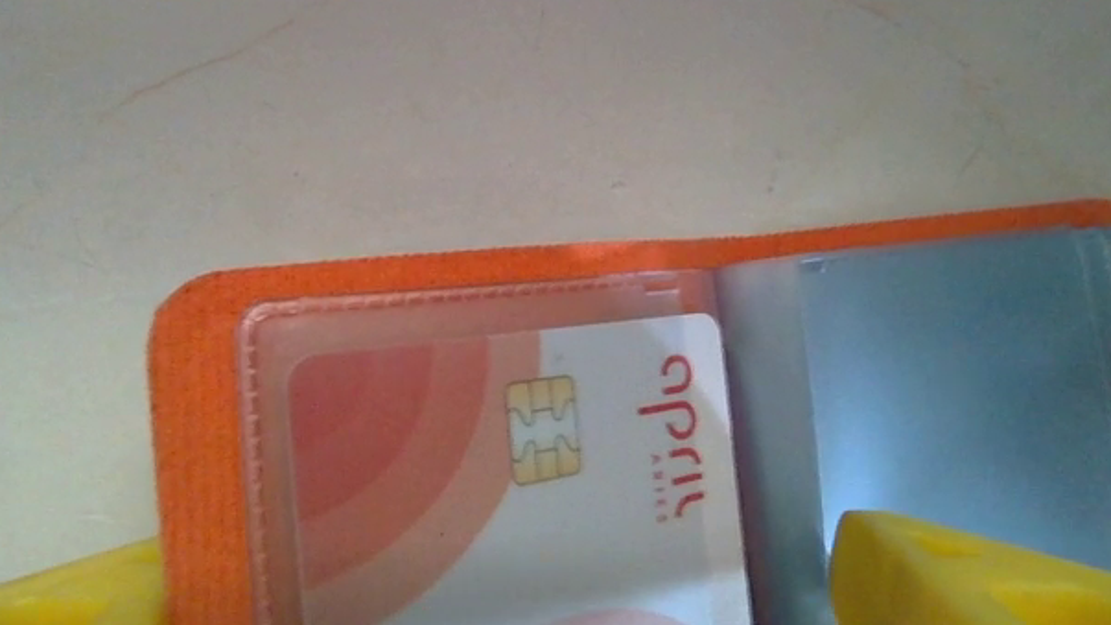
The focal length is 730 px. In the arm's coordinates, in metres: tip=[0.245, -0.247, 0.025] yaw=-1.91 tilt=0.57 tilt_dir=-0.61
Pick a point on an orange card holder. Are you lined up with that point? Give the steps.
Orange card holder: pixel (199, 393)
Spot straight below the gripper: (553, 550)
Error right in the picture: about -0.038 m
Error up in the picture: about 0.021 m
Picture right, in the arm's axes = (cos(yaw), sin(yaw)) = (cos(-1.91), sin(-1.91)) = (-0.333, -0.943)
Picture up, in the arm's axes = (-sin(yaw), cos(yaw)) = (0.943, -0.333)
Move = error right * picture right + error up * picture up = -0.038 * (-0.333, -0.943) + 0.021 * (0.943, -0.333) = (0.032, 0.029) m
Goal = tip + move = (0.245, -0.247) + (0.032, 0.029) = (0.277, -0.218) m
Length of the move = sqrt(0.032^2 + 0.029^2) = 0.043 m
Lined up (within 0.02 m)? 0.043 >= 0.02, so no
